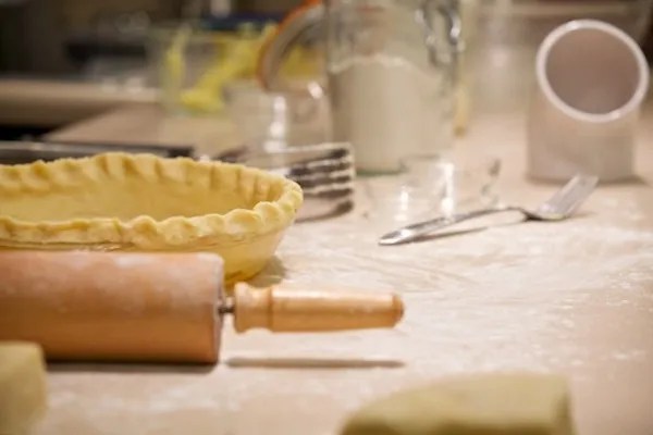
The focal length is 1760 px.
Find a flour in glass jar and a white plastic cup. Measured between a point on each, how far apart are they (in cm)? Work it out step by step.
Flour in glass jar: at (389, 111), depth ~ 153.3 cm
White plastic cup: at (586, 102), depth ~ 156.8 cm
Offset across the image ~ 17.7 cm
Depth offset = 156.8 - 153.3 = 3.5 cm
Distance = sqrt(offset across the image**2 + depth offset**2) = sqrt(17.7**2 + 3.5**2) = 18.0 cm
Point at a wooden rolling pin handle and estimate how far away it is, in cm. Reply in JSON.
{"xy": [313, 309], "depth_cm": 101.8}
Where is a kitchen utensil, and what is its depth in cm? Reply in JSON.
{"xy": [542, 212], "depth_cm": 135.8}
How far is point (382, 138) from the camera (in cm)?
153.1
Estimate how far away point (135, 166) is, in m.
1.212
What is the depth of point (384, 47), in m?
1.538
